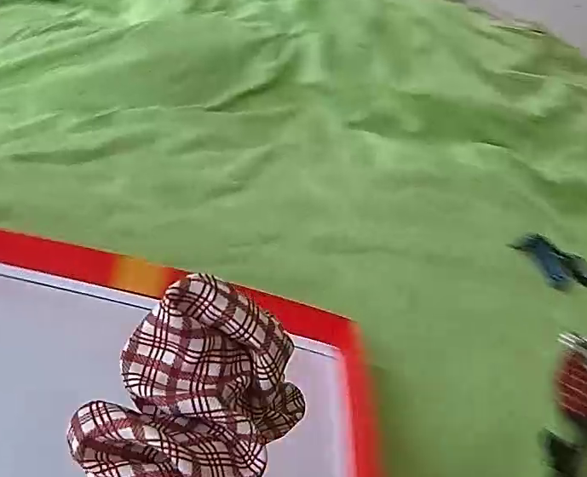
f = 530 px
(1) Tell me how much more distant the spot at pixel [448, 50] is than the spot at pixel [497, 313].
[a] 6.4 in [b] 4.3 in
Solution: a
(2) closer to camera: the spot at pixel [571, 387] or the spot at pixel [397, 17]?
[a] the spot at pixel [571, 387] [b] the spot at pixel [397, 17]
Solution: a
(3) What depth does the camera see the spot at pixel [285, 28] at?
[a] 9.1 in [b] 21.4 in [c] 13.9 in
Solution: b
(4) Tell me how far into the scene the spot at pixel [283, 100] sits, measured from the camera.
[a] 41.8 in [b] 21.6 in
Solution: b
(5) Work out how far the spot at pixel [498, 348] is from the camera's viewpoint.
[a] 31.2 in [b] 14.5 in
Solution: b
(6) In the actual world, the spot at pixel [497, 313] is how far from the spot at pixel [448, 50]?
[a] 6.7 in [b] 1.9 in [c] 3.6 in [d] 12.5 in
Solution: d
